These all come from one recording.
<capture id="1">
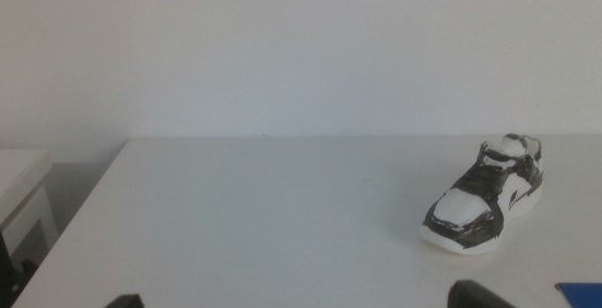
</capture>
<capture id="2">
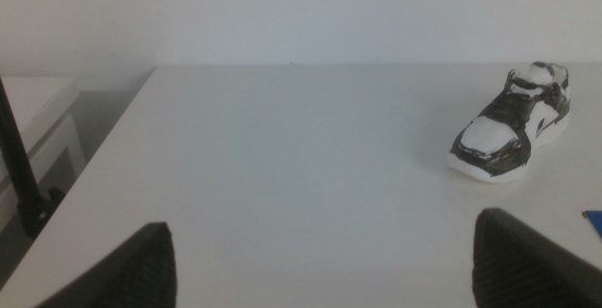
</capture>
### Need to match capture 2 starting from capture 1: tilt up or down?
Down.

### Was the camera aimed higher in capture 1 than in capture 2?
Yes.

